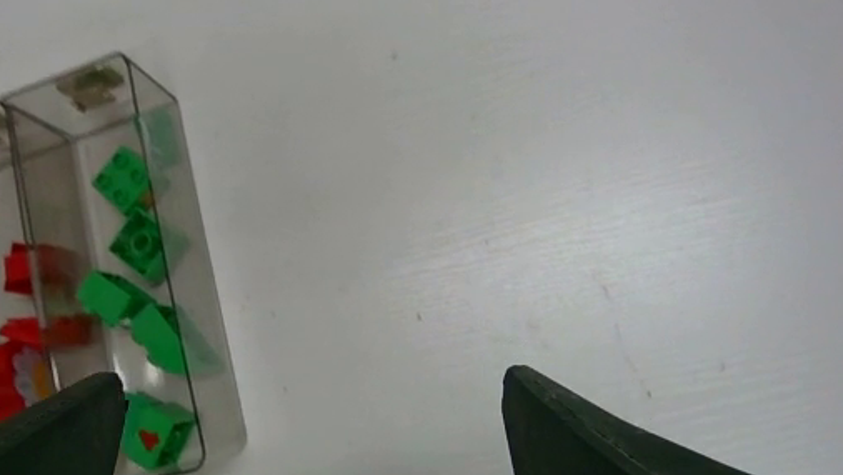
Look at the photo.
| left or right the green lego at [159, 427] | left |
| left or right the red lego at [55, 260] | left |
